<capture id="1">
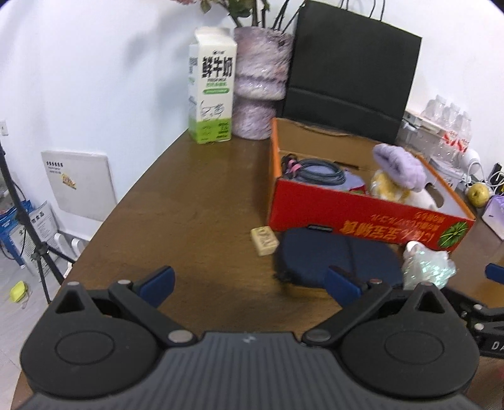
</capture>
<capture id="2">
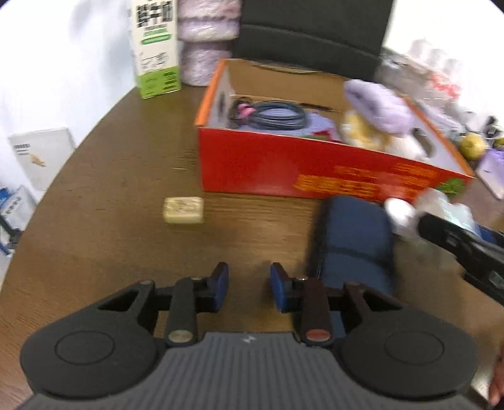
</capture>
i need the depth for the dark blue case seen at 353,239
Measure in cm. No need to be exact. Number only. 18
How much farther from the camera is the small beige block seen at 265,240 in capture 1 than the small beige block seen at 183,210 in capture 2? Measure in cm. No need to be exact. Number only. 6
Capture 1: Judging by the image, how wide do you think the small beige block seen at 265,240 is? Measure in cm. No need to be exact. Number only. 3
